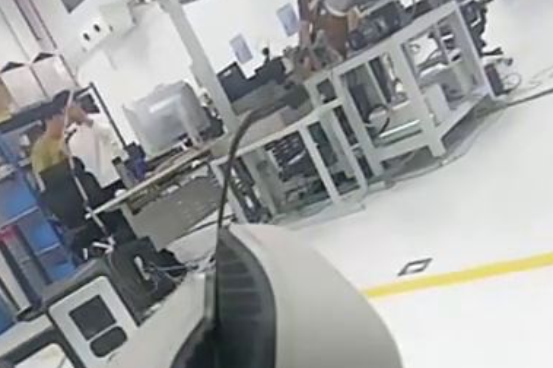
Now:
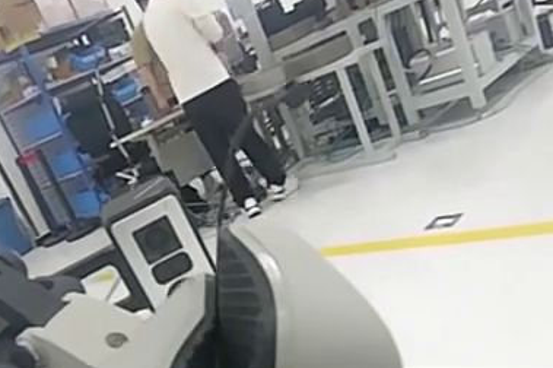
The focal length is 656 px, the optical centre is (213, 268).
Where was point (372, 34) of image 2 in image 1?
[331, 93]
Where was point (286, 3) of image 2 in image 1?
[248, 69]
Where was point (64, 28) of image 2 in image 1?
[35, 107]
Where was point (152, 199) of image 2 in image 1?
[85, 281]
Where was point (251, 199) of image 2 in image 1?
hidden
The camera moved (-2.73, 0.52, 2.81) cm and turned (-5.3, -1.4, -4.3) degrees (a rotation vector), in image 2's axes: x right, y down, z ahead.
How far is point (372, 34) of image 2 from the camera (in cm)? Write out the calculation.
In image 1: (331, 93)
Lens distortion: small
With the camera's turn undone = (331, 93) rotated by (5.3, 1.4, 4.3) degrees = (367, 36)
Shift in x = 367 - 372 = -5 px, too small to triangulate
Depth by eye ≈ 390.8 cm
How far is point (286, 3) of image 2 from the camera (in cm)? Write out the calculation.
In image 1: (248, 69)
Lens distortion: small
With the camera's turn undone = (248, 69) rotated by (5.3, 1.4, 4.3) degrees = (283, 4)
Shift in x = 283 - 286 = -3 px, too small to triangulate
Depth by eye ≈ 452.0 cm
